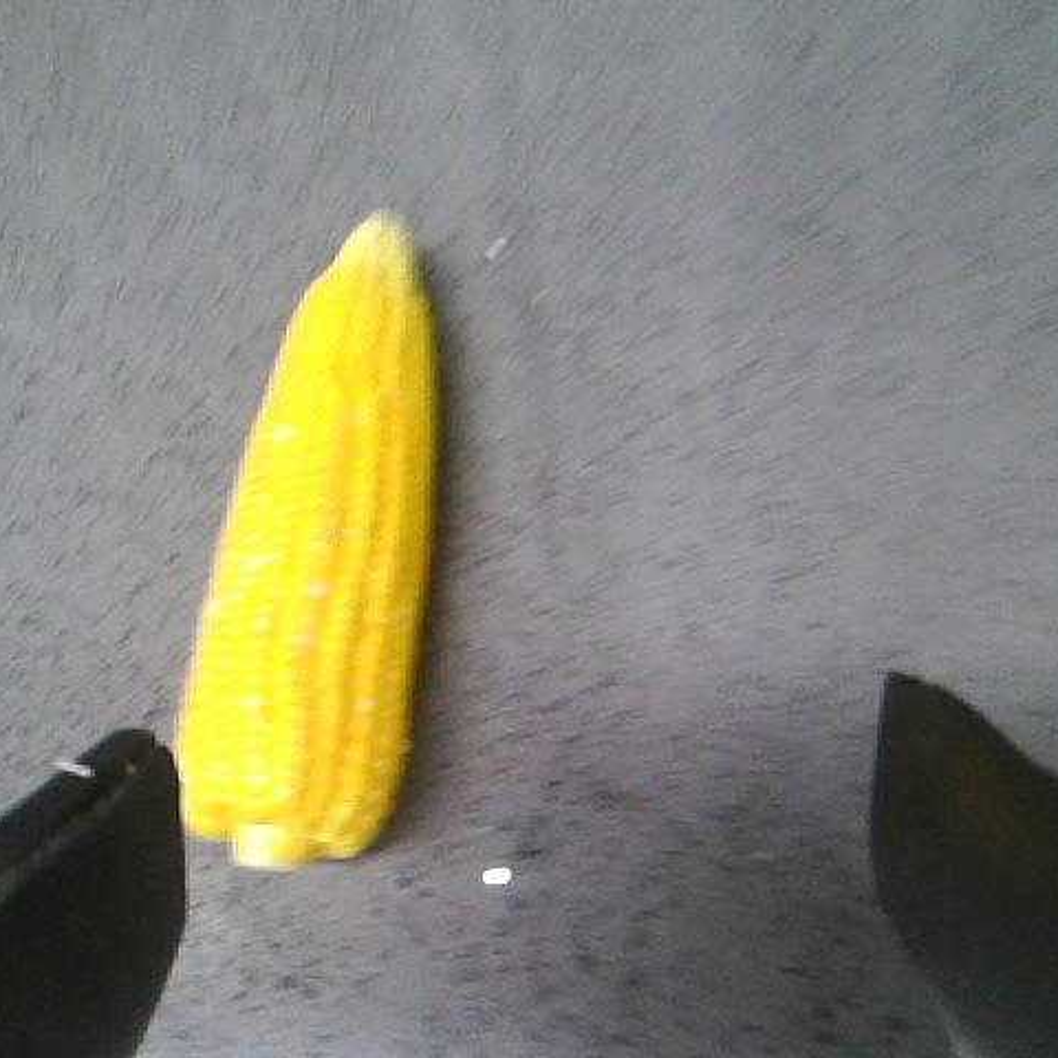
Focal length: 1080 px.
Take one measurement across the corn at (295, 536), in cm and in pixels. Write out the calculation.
Physical size: about 5.0 cm
Endpoints: (223, 527), (429, 553)
Apparent size = sqrt((429 - 223)^2 + (553 - 527)^2) = 208 px
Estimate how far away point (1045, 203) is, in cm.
33.9
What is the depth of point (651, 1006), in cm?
24.8
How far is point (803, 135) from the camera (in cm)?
35.9
